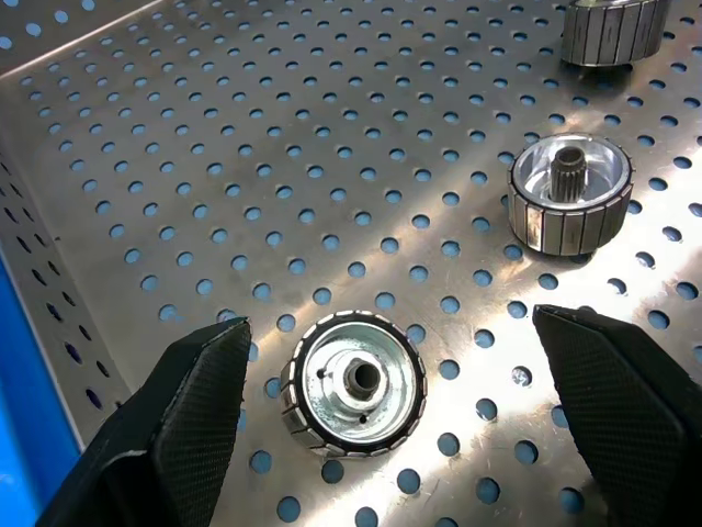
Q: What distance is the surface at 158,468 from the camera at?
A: 62 millimetres.
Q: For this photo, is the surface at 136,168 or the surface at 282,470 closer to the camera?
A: The surface at 282,470.
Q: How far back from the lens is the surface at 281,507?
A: 133 millimetres.
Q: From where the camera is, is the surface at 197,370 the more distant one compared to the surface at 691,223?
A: No.
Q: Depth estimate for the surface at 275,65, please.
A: 245 millimetres.
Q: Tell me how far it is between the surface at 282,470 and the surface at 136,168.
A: 165 millimetres.
